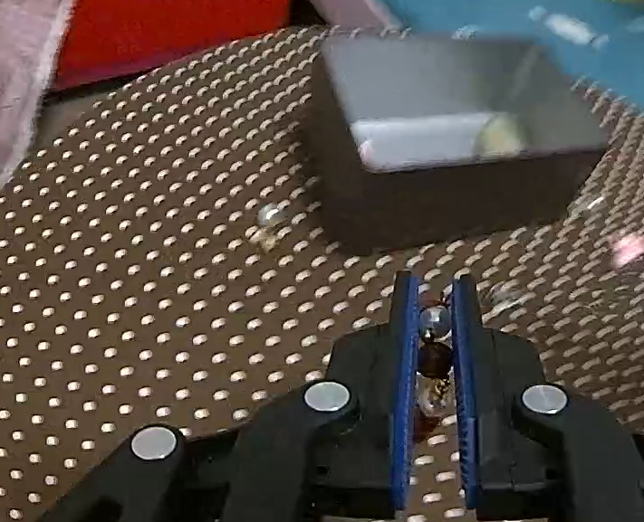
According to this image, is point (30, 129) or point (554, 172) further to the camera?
point (30, 129)

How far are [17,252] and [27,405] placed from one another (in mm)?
79

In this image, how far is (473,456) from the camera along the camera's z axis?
7.6 cm

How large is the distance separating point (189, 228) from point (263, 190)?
47 millimetres

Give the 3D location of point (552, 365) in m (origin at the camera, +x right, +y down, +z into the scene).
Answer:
(0.112, 0.056, 0.259)

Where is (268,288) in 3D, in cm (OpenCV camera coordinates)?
(-2.6, 1.3, 26.6)

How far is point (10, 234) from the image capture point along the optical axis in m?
0.256

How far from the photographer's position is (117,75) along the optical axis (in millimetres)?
1250

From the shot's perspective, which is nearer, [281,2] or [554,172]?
[554,172]

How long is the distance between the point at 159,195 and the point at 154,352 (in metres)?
0.088

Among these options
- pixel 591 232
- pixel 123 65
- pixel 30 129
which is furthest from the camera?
pixel 123 65

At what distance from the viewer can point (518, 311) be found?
0.275 metres

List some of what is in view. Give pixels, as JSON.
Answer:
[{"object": "red bead bracelet", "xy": [431, 365]}]

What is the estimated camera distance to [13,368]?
0.726ft

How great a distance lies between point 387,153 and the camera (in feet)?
1.054

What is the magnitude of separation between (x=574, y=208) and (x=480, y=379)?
271 millimetres

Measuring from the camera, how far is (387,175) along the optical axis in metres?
0.230

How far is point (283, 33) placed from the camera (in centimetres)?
36.5
